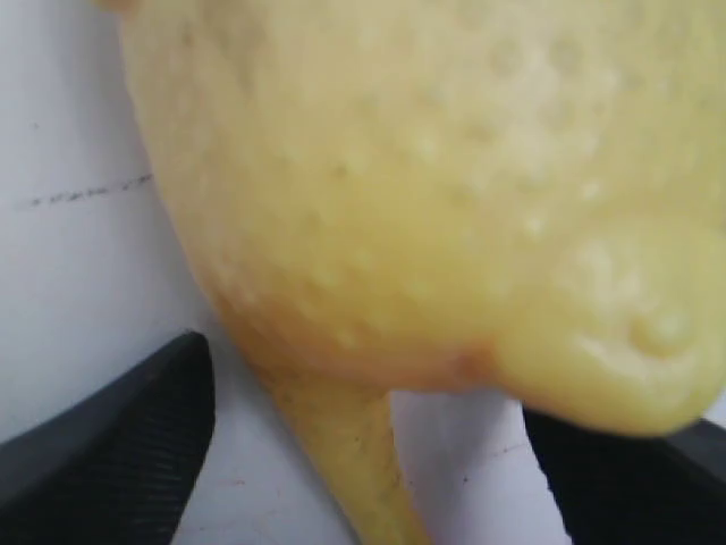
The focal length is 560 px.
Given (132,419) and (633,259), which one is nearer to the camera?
(633,259)

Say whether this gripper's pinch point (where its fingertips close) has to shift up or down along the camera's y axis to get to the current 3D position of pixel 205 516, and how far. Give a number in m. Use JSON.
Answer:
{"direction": "down", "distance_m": 0.029}

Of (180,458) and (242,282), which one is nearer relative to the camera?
(242,282)

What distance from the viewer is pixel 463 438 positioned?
0.441 feet

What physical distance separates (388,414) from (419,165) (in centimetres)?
8.1

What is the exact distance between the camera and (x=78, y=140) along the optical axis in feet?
0.382

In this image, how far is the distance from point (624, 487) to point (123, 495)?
6.9 centimetres

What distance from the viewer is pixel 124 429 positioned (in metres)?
0.078

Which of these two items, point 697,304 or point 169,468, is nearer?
point 697,304

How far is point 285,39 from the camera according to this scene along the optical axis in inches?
2.00

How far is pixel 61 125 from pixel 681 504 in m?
0.123

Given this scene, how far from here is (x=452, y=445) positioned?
0.441 feet

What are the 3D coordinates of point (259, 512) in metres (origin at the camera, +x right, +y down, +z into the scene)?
(-0.023, 0.061, 0.130)

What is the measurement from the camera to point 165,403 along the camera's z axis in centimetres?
9.3

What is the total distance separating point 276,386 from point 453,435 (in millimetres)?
50

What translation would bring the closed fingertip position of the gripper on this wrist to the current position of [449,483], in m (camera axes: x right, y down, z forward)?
(0.020, 0.025, 0.016)

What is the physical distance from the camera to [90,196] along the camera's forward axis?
0.387 ft

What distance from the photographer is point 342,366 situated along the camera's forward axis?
65 millimetres

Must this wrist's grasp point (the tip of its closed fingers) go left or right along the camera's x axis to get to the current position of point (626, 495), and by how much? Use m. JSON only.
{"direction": "right", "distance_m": 0.035}

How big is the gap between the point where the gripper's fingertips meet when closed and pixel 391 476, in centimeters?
1.8

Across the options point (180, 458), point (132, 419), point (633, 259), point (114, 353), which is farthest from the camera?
point (114, 353)

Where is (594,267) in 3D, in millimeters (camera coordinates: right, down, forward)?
(21, 2, 51)

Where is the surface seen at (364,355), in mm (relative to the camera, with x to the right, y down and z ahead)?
(0, 12, 61)

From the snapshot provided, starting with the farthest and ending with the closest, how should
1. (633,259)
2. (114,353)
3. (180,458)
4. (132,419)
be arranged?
1. (114,353)
2. (180,458)
3. (132,419)
4. (633,259)

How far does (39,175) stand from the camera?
0.116 metres

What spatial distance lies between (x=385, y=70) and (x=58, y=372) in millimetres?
108

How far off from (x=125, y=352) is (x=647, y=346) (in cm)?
10.5
